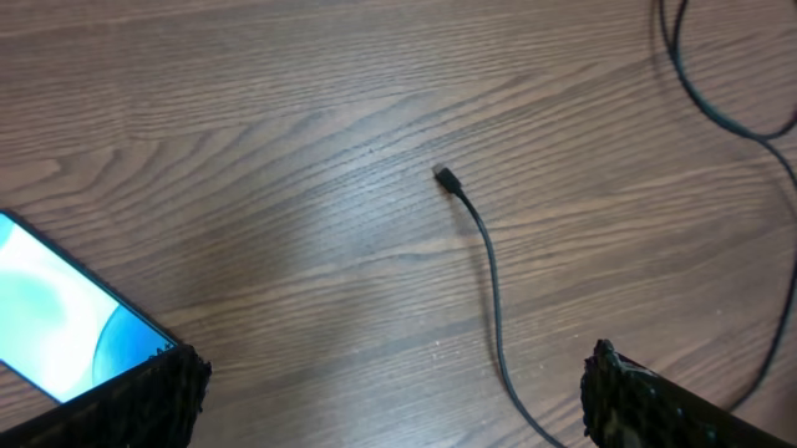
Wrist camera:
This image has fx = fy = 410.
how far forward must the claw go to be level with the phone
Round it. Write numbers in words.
Five inches.
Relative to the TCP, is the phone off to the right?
No.
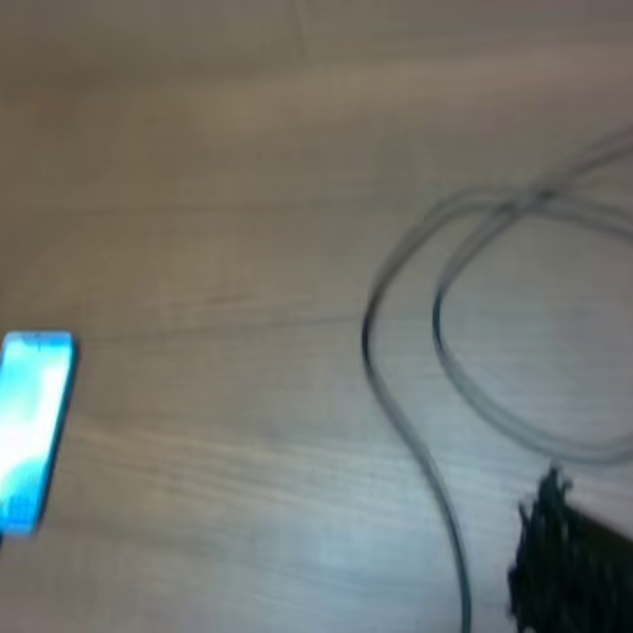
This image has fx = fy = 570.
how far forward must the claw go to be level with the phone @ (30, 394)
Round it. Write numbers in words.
Thirteen inches.
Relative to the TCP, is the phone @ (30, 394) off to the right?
No.
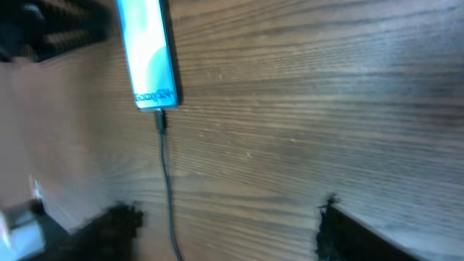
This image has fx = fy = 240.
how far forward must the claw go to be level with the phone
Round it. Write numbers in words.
Seven inches.
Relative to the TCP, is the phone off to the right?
No.
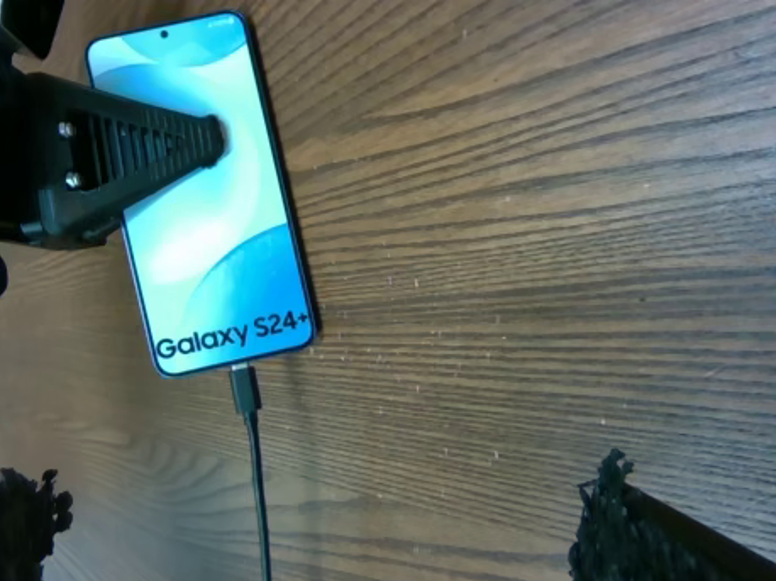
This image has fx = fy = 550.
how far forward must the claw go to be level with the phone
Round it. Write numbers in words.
Seven inches.
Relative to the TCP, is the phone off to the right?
No.
